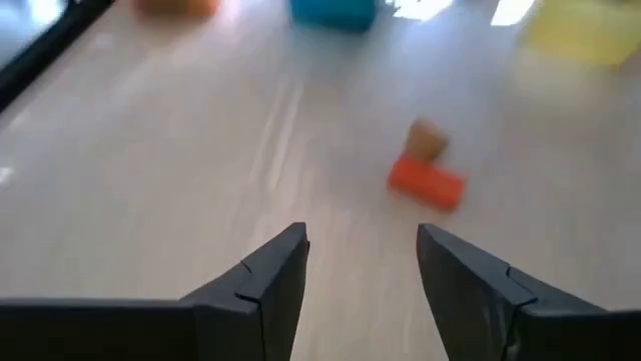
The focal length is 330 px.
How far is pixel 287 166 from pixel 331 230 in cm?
7.4

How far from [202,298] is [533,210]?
11.72 inches

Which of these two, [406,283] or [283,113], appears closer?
[406,283]

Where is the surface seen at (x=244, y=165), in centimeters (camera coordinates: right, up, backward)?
(-7.2, 1.7, -30.0)

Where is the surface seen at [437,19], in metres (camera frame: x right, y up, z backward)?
(0.154, 0.223, -0.437)

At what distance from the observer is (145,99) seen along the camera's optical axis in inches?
13.64

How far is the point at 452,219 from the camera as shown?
0.27m

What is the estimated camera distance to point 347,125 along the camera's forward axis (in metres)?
0.33

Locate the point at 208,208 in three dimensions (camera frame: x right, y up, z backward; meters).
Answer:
(-0.097, -0.020, -0.276)

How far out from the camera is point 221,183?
29.0 centimetres

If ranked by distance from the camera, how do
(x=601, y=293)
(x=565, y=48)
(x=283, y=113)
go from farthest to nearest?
(x=565, y=48)
(x=283, y=113)
(x=601, y=293)

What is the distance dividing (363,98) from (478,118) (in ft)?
0.40

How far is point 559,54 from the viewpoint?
395 millimetres

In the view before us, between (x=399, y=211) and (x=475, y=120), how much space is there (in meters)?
0.14

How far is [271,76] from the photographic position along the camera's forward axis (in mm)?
369

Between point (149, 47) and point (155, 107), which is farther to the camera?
point (149, 47)

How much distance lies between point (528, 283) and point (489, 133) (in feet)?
0.97

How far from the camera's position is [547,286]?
0.06 meters

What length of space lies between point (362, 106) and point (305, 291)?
199 millimetres

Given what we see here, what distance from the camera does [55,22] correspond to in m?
0.40

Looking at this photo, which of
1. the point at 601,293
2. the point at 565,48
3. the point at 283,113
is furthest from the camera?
the point at 565,48

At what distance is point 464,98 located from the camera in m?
0.35

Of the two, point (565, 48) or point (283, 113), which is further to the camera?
point (565, 48)
